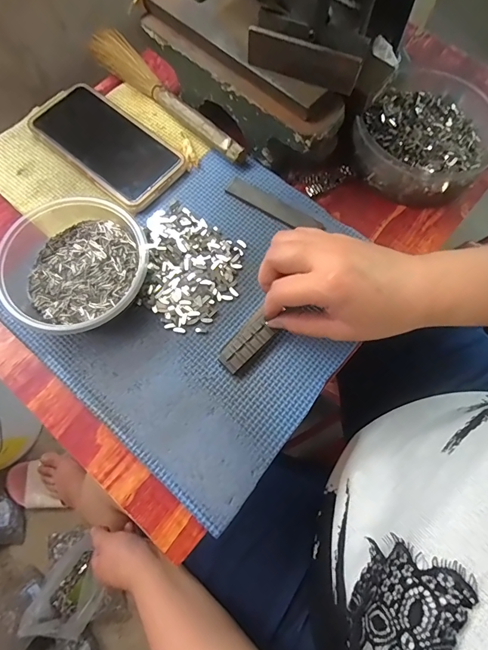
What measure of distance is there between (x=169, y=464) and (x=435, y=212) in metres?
0.340

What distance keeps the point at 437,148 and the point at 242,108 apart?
18.8cm

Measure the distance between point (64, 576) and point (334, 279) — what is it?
34.85 inches

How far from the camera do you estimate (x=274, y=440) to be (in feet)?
0.961

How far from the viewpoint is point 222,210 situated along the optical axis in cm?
36.1

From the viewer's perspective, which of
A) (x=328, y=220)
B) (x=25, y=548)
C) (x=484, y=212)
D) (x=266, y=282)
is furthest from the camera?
(x=484, y=212)

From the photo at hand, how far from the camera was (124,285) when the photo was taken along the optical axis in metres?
0.306

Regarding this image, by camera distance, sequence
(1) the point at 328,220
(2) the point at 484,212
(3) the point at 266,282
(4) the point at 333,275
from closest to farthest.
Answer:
(4) the point at 333,275 < (3) the point at 266,282 < (1) the point at 328,220 < (2) the point at 484,212

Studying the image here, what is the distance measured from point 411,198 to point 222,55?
21.8 centimetres

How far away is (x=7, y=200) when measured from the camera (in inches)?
14.40

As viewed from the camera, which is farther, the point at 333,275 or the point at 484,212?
the point at 484,212

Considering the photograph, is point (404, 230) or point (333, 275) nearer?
point (333, 275)

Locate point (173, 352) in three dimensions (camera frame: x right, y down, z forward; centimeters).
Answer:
(-5.9, 2.3, 31.4)

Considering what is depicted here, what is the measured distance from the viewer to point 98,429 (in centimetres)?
30.5

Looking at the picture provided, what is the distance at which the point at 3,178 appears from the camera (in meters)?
0.370

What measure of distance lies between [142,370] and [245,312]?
9.9cm

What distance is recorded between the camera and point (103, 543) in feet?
1.406

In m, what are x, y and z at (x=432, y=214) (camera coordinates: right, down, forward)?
(0.187, -0.110, 0.372)

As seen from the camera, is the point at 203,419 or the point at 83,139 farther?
the point at 83,139

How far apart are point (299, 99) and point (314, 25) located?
51mm

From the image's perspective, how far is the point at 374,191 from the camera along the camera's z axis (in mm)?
379

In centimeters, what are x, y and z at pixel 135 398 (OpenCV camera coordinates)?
(-8.8, 6.0, 30.4)

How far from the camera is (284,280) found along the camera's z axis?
270 mm
